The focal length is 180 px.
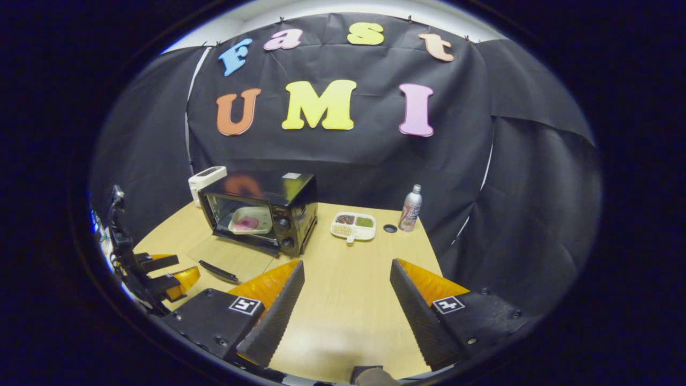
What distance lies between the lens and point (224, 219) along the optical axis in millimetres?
505

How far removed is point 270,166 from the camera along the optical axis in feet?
2.76

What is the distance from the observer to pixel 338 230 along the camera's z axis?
1.936 ft

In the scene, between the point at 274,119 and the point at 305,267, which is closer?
the point at 305,267

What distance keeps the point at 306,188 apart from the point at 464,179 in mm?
802

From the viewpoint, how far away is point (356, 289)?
0.37 metres

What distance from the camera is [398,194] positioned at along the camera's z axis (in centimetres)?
83.0

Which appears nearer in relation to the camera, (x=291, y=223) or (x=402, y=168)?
(x=291, y=223)

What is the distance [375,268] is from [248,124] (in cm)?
95.0

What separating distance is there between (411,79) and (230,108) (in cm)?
97.5

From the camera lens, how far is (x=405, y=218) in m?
0.60

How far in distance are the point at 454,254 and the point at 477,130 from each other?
877mm

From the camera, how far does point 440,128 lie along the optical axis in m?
0.67

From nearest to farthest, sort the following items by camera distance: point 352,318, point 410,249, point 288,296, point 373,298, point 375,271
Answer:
1. point 288,296
2. point 352,318
3. point 373,298
4. point 375,271
5. point 410,249

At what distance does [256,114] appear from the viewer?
731mm

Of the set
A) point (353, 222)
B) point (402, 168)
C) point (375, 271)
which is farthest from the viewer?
point (402, 168)

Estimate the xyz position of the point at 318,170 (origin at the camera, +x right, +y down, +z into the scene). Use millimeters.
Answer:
(-122, -143, 824)

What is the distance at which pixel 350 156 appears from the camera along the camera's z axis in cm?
77.9

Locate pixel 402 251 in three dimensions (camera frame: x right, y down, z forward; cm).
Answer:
(18.8, 20.1, 50.7)

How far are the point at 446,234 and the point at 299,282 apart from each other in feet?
3.44

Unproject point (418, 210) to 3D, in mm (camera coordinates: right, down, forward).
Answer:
(273, 59, 583)

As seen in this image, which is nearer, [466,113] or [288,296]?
[288,296]

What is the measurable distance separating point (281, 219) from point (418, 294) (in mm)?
372
